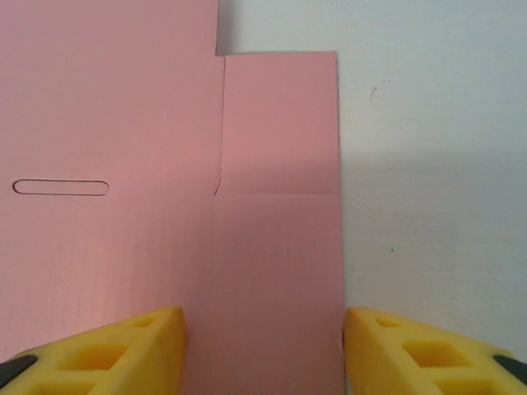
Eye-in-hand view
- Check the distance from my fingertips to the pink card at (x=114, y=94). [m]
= 0.082
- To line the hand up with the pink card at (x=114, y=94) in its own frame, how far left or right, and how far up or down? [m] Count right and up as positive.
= (-0.047, 0.059)
